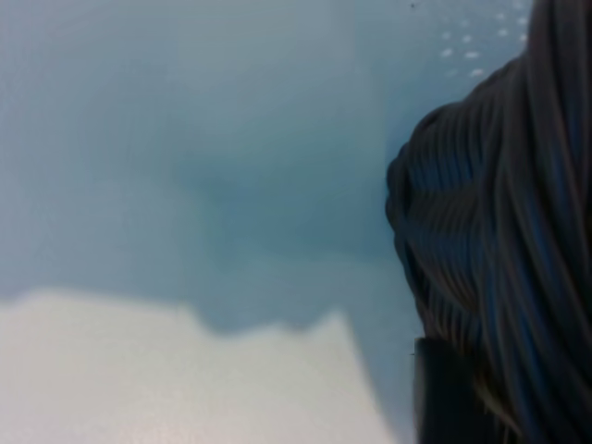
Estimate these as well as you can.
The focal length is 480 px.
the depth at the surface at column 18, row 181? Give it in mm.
95 mm
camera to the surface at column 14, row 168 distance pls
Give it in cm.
9.4 cm
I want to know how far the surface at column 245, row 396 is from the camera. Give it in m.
0.118 m
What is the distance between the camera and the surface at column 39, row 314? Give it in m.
0.102 m
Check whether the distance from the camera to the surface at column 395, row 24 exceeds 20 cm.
no
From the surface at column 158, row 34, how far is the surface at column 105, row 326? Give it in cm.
6.4 cm
